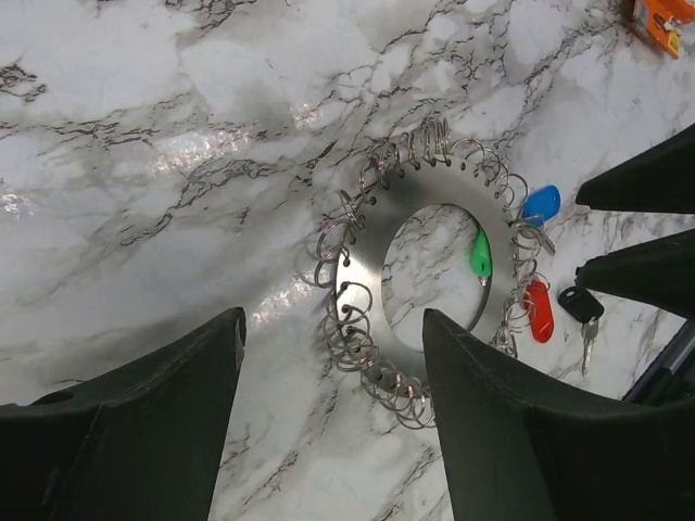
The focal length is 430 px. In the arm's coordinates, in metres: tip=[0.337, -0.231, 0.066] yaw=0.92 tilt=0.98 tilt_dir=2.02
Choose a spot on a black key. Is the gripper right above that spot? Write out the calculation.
Black key: at (576, 299)
Where the gripper would land: (272, 304)
Gap right in the picture ≈ 0.244 m
Gap up in the picture ≈ -0.014 m
Picture right, in the arm's axes = (cos(yaw), sin(yaw)) = (cos(0.92), sin(0.92)) = (0.606, 0.796)
Picture up, in the arm's axes = (-sin(yaw), cos(yaw)) = (-0.796, 0.606)
Move = gap right × picture right + gap up × picture up = 0.244 × (0.606, 0.796) + (-0.014) × (-0.796, 0.606) = (0.159, 0.186) m
Goal = tip + move = (0.337, -0.231) + (0.159, 0.186) = (0.496, -0.045) m
Distance to move = √(0.159² + 0.186²) = 0.245 m
Lined up (within 0.02 m)? 0.245 ≥ 0.02, so no
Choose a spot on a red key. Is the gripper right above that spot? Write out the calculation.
Red key: at (536, 292)
Where the gripper would land: (272, 304)
Gap right in the picture ≈ 0.200 m
Gap up in the picture ≈ -0.007 m, after correcting for the viewing angle (in raw pixels, the point is above the landing spot)
Picture right, in the arm's axes = (cos(yaw), sin(yaw)) = (cos(0.92), sin(0.92)) = (0.606, 0.796)
Picture up, in the arm's axes = (-sin(yaw), cos(yaw)) = (-0.796, 0.606)
Move = gap right × picture right + gap up × picture up = 0.200 × (0.606, 0.796) + (-0.007) × (-0.796, 0.606) = (0.127, 0.155) m
Goal = tip + move = (0.337, -0.231) + (0.127, 0.155) = (0.464, -0.076) m
Distance to move = √(0.127² + 0.155²) = 0.200 m
Lined up (within 0.02 m)? 0.200 ≥ 0.02, so no
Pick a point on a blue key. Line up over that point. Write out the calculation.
Blue key: at (541, 206)
Where the gripper would land: (272, 304)
Gap right in the picture ≈ 0.196 m
Gap up in the picture ≈ 0.053 m
Picture right, in the arm's axes = (cos(yaw), sin(yaw)) = (cos(0.92), sin(0.92)) = (0.606, 0.796)
Picture up, in the arm's axes = (-sin(yaw), cos(yaw)) = (-0.796, 0.606)
Move = gap right × picture right + gap up × picture up = 0.196 × (0.606, 0.796) + 0.053 × (-0.796, 0.606) = (0.077, 0.188) m
Goal = tip + move = (0.337, -0.231) + (0.077, 0.188) = (0.414, -0.043) m
Distance to move = √(0.077² + 0.188²) = 0.203 m
Lined up to begin with (within 0.02 m)? 0.203 ≥ 0.02, so no
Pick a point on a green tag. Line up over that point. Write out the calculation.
Green tag: at (481, 259)
Where the gripper would land: (272, 304)
Gap right in the picture ≈ 0.137 m
Gap up in the picture ≈ 0.018 m
Picture right, in the arm's axes = (cos(yaw), sin(yaw)) = (cos(0.92), sin(0.92)) = (0.606, 0.796)
Picture up, in the arm's axes = (-sin(yaw), cos(yaw)) = (-0.796, 0.606)
Move = gap right × picture right + gap up × picture up = 0.137 × (0.606, 0.796) + 0.018 × (-0.796, 0.606) = (0.069, 0.120) m
Goal = tip + move = (0.337, -0.231) + (0.069, 0.120) = (0.406, -0.111) m
Distance to move = √(0.069² + 0.120²) = 0.138 m
Lined up to begin with (within 0.02 m)? 0.138 ≥ 0.02, so no
